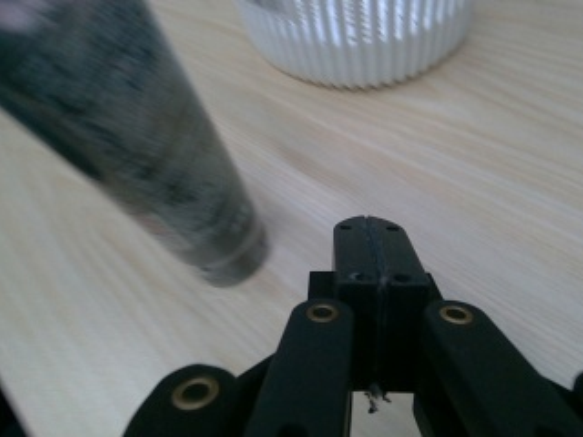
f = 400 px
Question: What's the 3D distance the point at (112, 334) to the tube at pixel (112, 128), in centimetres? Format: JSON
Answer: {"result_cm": 11.1}

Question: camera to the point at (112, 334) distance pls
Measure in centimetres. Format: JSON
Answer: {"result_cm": 17.5}

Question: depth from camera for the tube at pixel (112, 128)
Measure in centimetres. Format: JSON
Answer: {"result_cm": 9.6}

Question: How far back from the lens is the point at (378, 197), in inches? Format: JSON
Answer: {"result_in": 7.2}

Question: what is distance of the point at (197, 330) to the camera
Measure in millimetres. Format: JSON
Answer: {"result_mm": 167}

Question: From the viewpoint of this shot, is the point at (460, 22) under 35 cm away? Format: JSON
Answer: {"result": true}

